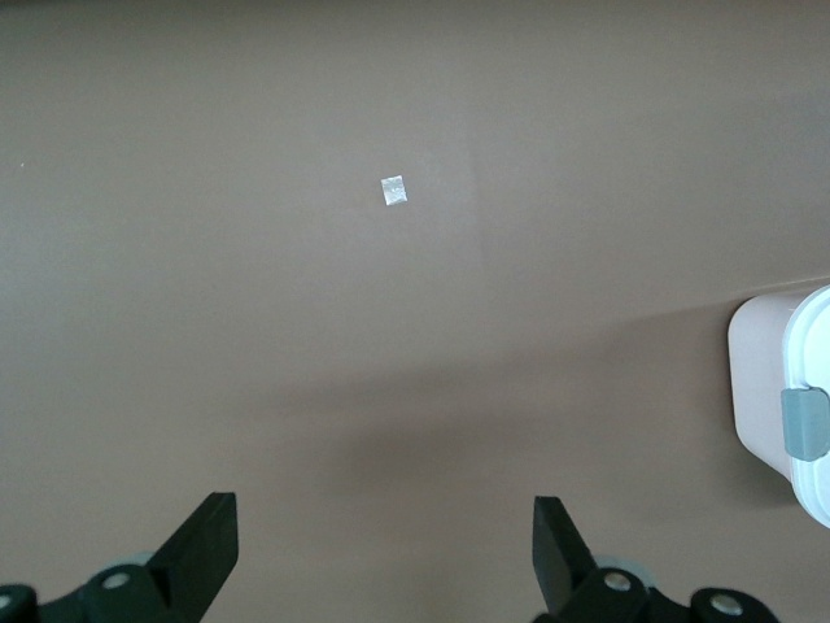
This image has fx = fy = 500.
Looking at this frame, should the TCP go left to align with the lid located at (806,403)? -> Nope.
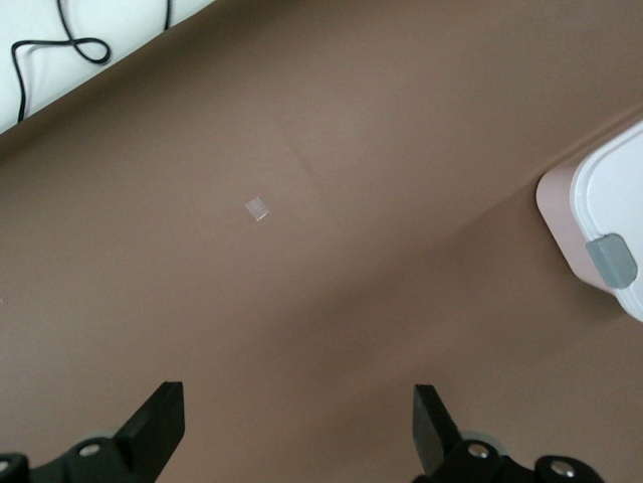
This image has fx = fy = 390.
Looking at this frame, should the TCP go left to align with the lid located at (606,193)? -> Nope.
